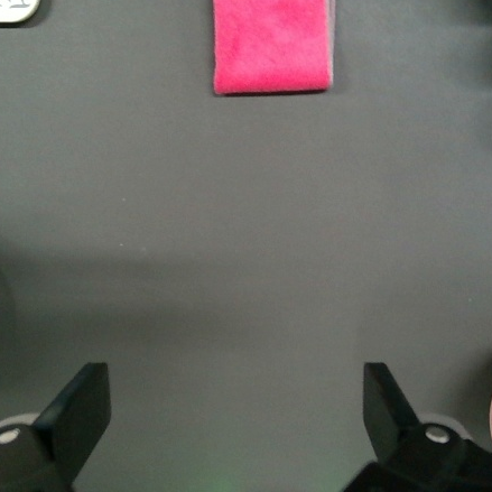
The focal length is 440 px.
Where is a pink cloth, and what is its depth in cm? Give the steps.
Pixel: (274, 21)
Edge pixels: (216, 28), (333, 27)
Size in the image = √((333 - 216)² + (28 - 27)²) = 117 px
Physical size ≈ 11.8 cm
Depth = focal length · physical size / size in the image = 440 · 11.8 / 117 = 44.4 cm
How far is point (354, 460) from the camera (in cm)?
54.3
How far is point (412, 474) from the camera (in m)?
0.087
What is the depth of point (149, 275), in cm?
50.7
